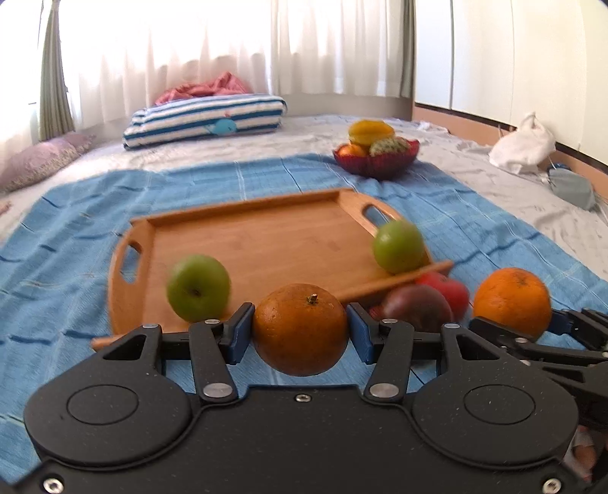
The photo places the dark purple fruit at (x=418, y=309) at a depth of 20 centimeters.
The estimated distance from the dark purple fruit at (x=418, y=309) to the wooden tray at (x=258, y=243) is 22 centimeters.
The blue cloth at (x=76, y=243) and the spot at (x=238, y=112) are 87 centimeters apart.
For the spot at (x=140, y=211) versus the blue cloth at (x=76, y=243), closer to the camera is the blue cloth at (x=76, y=243).
A string stretched from the spot at (x=357, y=28) to the spot at (x=120, y=312) would measure 189 centimeters.
The z-distance from the camera to the wooden tray at (x=258, y=243) is 36 centimeters.
